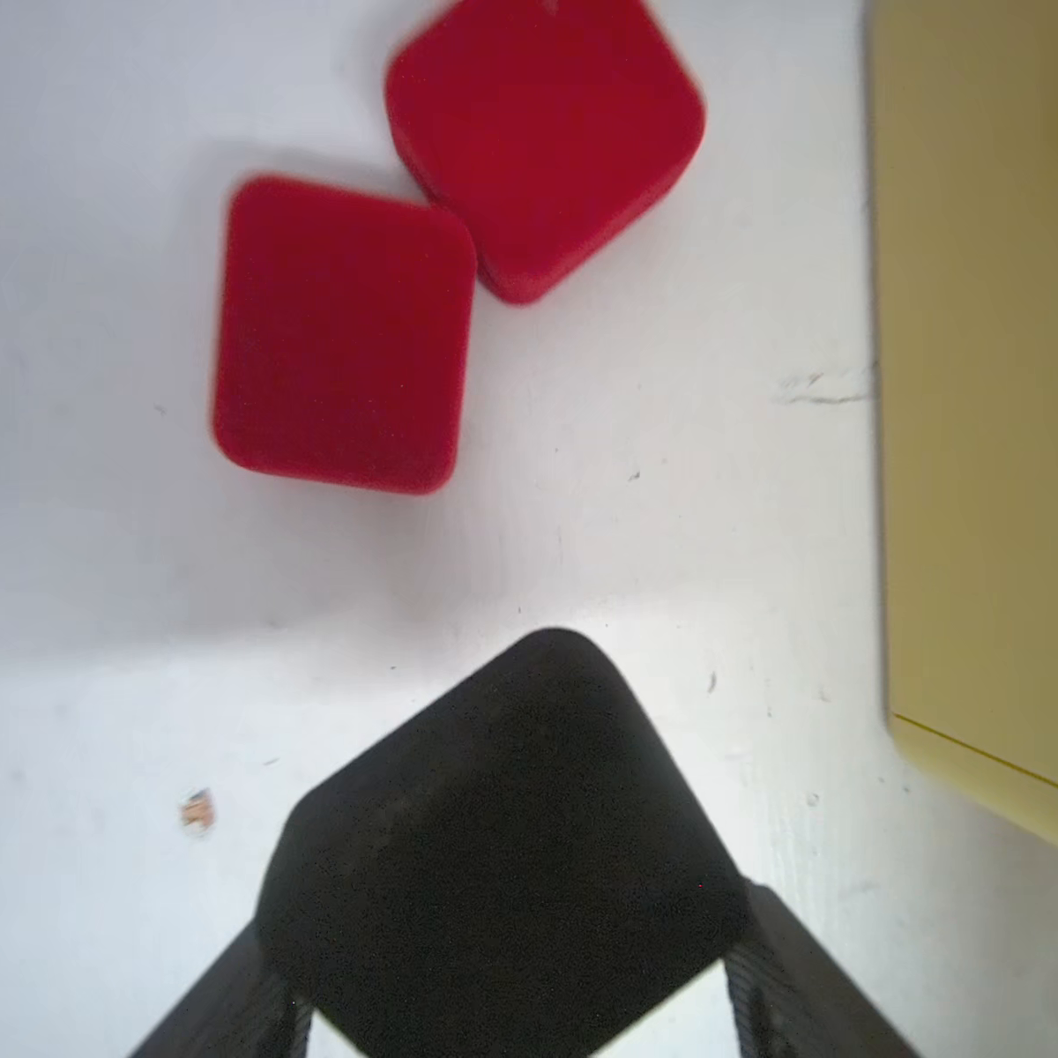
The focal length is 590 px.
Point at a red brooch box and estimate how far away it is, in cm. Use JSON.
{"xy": [342, 333], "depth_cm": 13.2}
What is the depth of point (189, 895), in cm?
16.5
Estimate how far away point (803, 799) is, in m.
0.178
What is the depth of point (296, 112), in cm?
14.8
